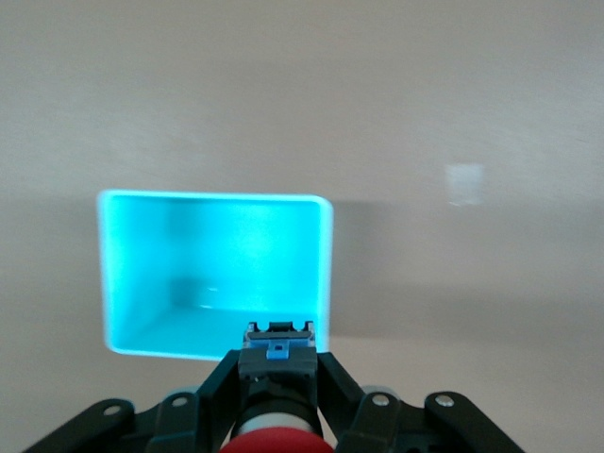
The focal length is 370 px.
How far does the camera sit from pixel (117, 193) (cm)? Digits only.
22.8
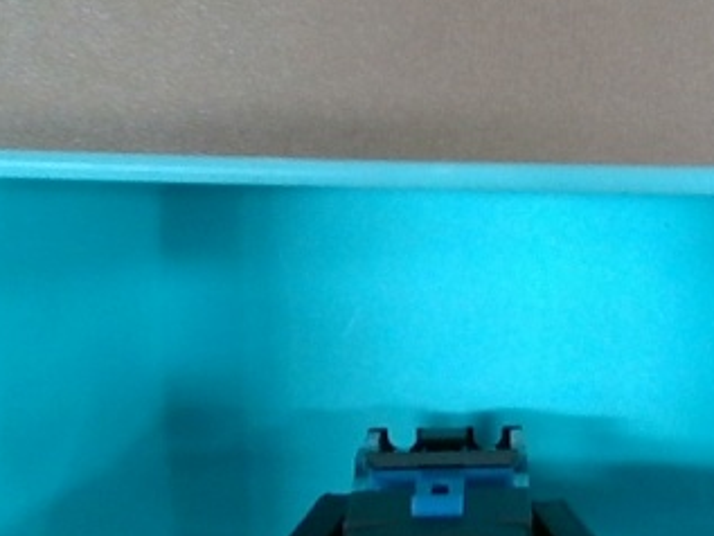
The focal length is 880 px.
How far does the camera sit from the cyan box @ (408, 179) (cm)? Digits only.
11.0
